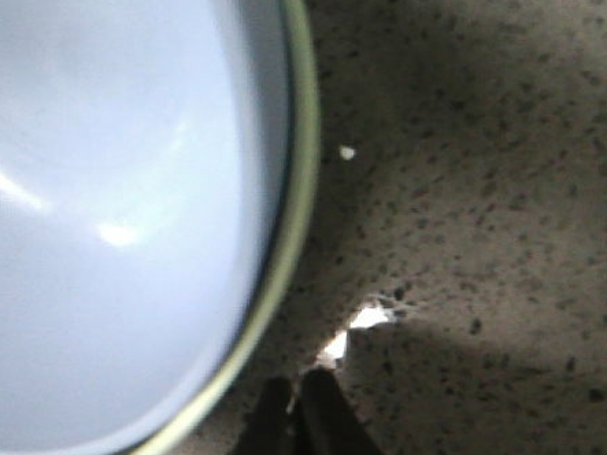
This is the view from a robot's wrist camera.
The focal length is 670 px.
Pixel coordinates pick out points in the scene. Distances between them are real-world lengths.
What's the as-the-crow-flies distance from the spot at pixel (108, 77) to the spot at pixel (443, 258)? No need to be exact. 8 centimeters
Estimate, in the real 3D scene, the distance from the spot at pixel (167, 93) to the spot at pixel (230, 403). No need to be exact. 7 centimeters
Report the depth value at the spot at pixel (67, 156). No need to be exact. 15 centimeters
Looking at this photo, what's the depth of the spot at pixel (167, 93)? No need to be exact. 15 centimeters
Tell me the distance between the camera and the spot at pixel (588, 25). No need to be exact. 14 centimeters
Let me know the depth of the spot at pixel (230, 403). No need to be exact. 16 centimeters
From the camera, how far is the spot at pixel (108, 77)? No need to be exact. 15 centimeters
